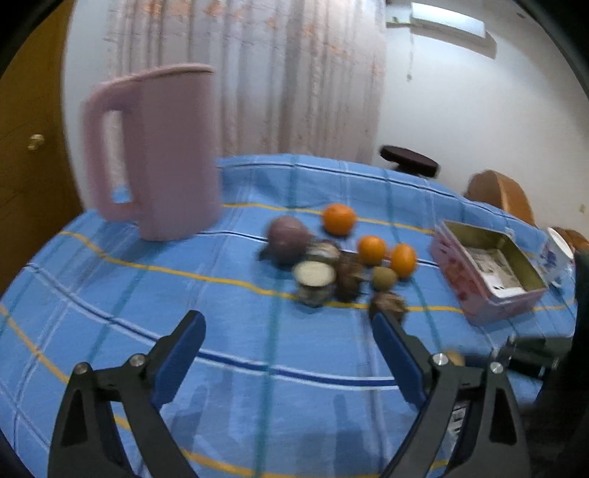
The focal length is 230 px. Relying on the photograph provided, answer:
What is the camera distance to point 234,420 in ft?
0.384

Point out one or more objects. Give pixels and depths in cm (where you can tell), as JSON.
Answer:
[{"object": "open pink tin box", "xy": [490, 268]}, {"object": "tall pink jug", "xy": [158, 154], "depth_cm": 20.1}, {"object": "white cup", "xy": [560, 254]}]

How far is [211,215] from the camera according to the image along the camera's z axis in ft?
0.954

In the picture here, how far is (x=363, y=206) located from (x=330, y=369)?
25.9 centimetres

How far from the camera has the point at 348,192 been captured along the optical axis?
13.38 inches

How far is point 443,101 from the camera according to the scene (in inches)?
60.27

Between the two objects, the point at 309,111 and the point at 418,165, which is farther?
the point at 418,165

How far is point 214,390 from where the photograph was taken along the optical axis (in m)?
0.132

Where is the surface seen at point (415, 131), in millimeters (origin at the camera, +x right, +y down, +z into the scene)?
(1384, -1308, 1910)

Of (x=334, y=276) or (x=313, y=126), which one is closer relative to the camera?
(x=334, y=276)

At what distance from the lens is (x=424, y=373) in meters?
0.061

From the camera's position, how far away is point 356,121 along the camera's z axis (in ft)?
5.755

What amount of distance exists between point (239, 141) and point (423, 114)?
2.042m

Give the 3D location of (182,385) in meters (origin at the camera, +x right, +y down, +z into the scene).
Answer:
(-0.077, 0.098, 0.130)

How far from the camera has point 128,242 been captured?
25.0cm

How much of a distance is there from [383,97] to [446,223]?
2456 mm

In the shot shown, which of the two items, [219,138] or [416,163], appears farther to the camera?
[416,163]

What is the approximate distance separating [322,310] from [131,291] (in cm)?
19.5
